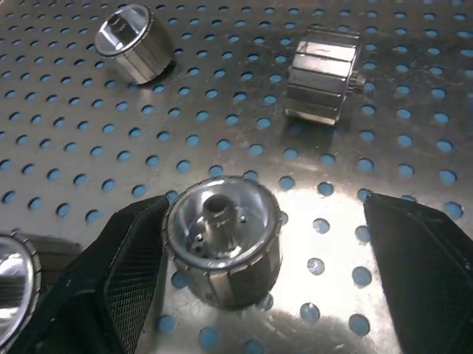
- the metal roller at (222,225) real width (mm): 32
